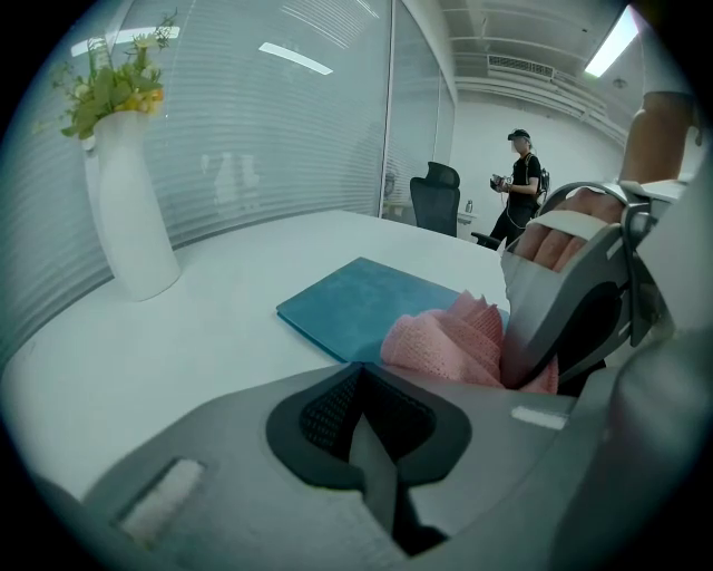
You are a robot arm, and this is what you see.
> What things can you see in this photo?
There is a white vase of flowers, a flat teal notebook, a pink cloth, a white table, an office chair, a person in black and parts of grippers.
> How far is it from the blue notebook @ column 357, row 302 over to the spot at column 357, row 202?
About 0.765 meters
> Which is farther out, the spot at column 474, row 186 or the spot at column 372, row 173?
The spot at column 474, row 186
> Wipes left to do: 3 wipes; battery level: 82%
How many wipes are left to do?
3 wipes
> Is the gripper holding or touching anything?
The hand-held gripper on the right is touching a crumpled pink cloth, while the jaws at the bottom of the view look empty.
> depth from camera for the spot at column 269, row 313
About 0.165 meters
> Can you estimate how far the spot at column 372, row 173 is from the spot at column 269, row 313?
About 0.922 meters
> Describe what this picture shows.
A hand-held gripper is at a pink cloth beside a teal notebook on a white table, with a vase of flowers on the left and a person in black standing in the background of an office.
